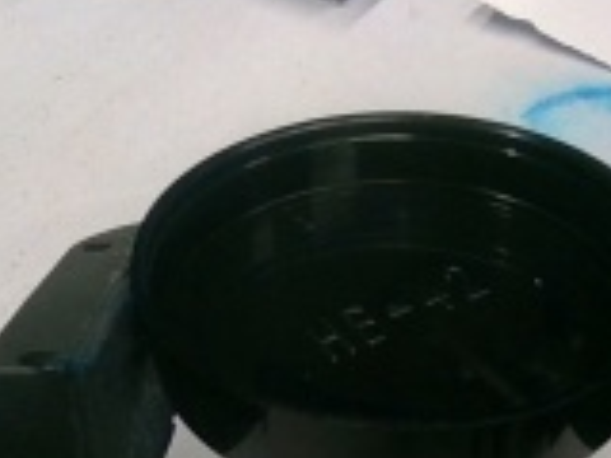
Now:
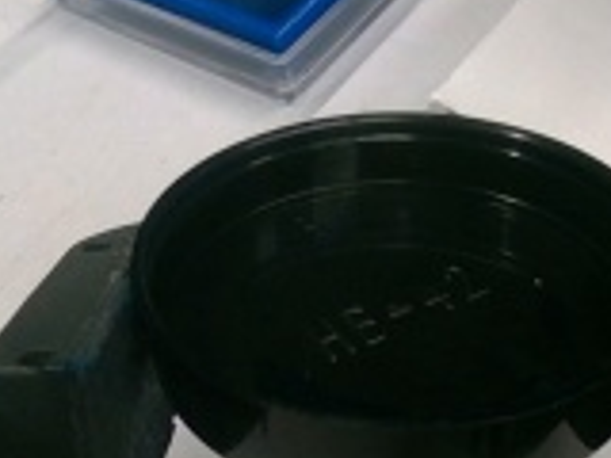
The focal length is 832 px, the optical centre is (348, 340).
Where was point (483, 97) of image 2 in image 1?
[527, 5]
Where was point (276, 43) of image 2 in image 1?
out of view
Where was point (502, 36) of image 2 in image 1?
out of view
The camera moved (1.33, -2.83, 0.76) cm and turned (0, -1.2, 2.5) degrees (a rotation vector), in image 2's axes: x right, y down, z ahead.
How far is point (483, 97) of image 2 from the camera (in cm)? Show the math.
Match in image 1: (527, 5)
Lens distortion: small
With the camera's turn undone = (527, 5) rotated by (0, 1.2, -2.5) degrees = (530, -4)
Shift in y = -4 - 97 = -101 px
Pixels from centre = -4 - 340 = -344 px
Depth = (focal length × move down - pixels from centre × move ahead) / shift = (832 × (-2.83) - (-344) × 0.76) / (-101) = (-2354.56 - (-261.44)) / (-101) = -2093.12 / (-101) = 20.7 cm
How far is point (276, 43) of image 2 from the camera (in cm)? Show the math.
Match in image 1: out of view, so can't triangulate
Depth ≈ 19.8 cm
